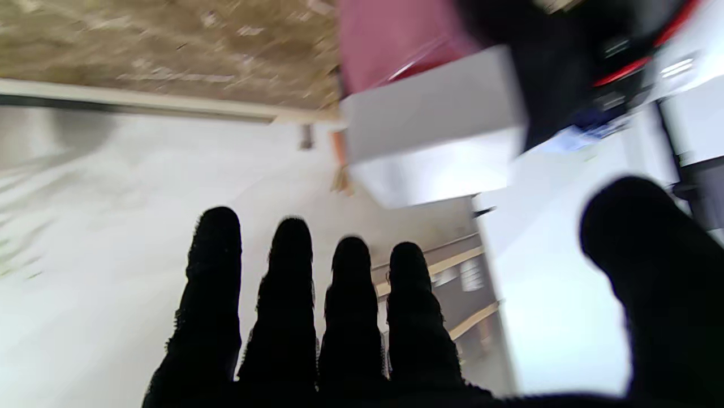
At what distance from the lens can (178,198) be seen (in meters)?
0.568

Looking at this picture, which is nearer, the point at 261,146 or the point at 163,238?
the point at 163,238

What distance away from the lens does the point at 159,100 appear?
0.521 m

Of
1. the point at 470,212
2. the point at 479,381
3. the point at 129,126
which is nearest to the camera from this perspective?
the point at 129,126

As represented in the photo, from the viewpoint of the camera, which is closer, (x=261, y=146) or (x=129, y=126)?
(x=129, y=126)

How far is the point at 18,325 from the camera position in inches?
16.39

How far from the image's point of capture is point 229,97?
0.539 metres

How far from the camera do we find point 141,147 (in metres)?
0.543

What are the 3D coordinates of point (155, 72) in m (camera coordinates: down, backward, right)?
(-0.181, -0.428, -0.273)

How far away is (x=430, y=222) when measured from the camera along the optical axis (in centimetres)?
98.8

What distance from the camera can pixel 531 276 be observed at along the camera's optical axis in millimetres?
1462

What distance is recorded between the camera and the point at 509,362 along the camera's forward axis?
109.8 cm

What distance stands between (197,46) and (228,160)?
0.909 ft

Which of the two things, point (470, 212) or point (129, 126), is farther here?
point (470, 212)

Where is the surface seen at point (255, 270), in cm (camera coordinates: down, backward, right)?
(13.6, -62.5, -19.3)

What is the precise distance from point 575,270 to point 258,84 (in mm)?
1508

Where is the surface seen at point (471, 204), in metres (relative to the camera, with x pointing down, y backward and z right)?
(0.008, -1.161, 0.450)

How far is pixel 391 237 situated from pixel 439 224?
0.741ft

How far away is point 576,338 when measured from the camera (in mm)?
1317

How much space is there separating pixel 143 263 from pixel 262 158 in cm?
30.2

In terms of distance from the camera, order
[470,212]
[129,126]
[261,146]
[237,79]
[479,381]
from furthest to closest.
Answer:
[470,212] → [479,381] → [261,146] → [129,126] → [237,79]

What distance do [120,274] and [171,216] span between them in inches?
4.72

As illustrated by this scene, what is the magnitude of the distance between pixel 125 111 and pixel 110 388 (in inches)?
17.48
